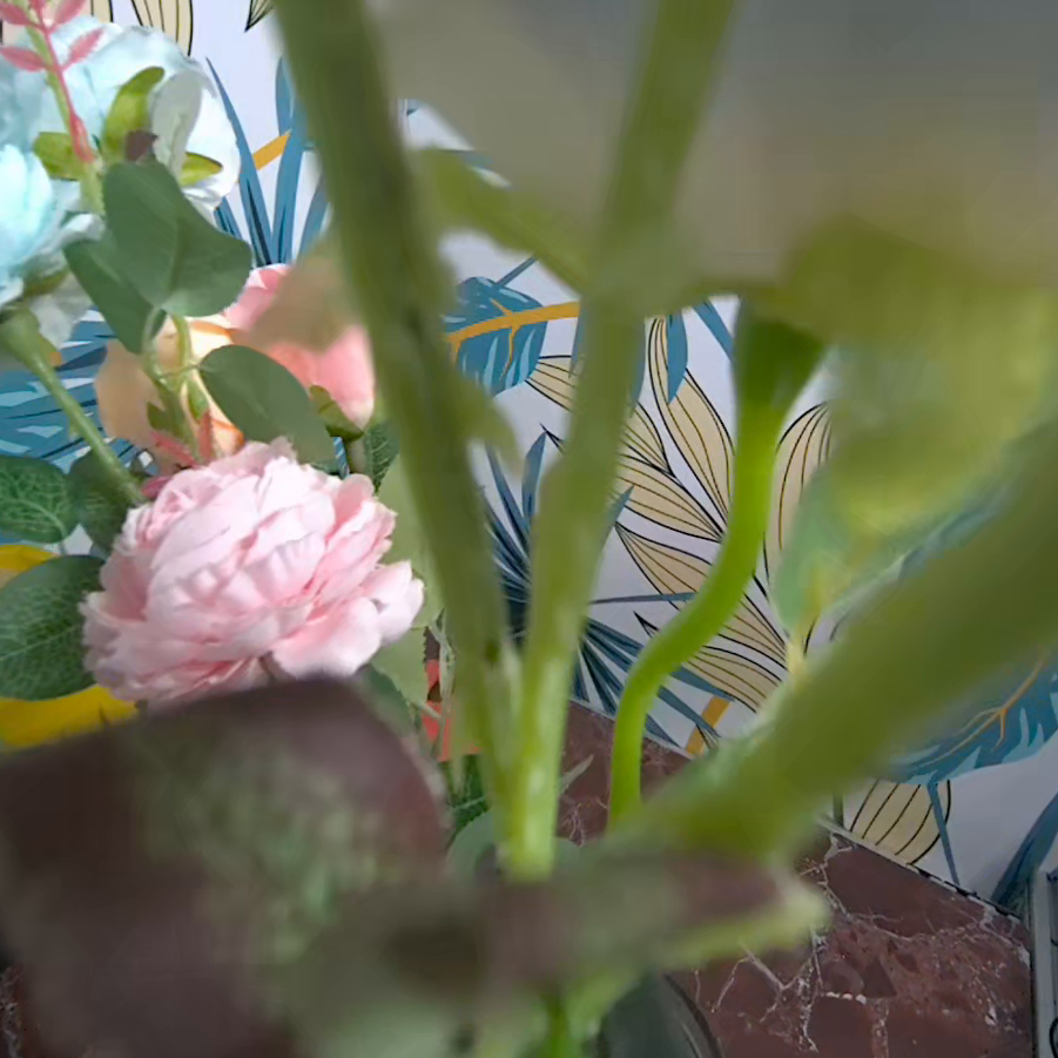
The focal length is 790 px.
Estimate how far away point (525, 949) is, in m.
0.07
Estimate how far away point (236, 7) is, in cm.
66.3
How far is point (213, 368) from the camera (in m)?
0.21
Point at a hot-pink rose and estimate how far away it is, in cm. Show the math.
Position in the image: (256, 586)
Opposite edges: (103, 588), (387, 545)
Apparent span = sqrt((387 - 103)^2 + (588 - 545)^2) = 287 px
Actual span: about 6.6 cm
Distance from the camera = focal length * actual span / apparent span = 790 * 6.6 / 287 = 18.2 cm
